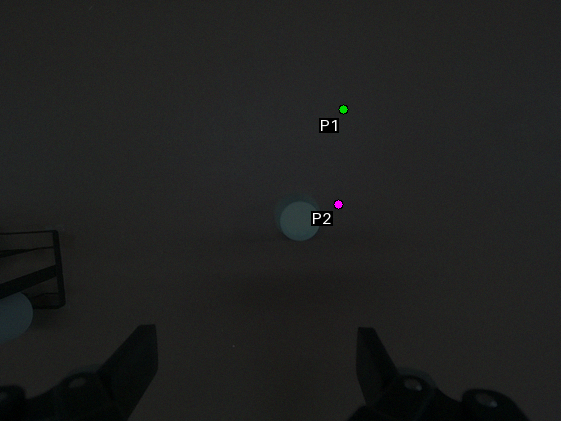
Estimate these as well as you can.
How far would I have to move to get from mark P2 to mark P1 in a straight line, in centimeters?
15.1 centimetres
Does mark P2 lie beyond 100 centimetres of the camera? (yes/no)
no
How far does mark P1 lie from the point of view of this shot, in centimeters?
53.8 centimetres
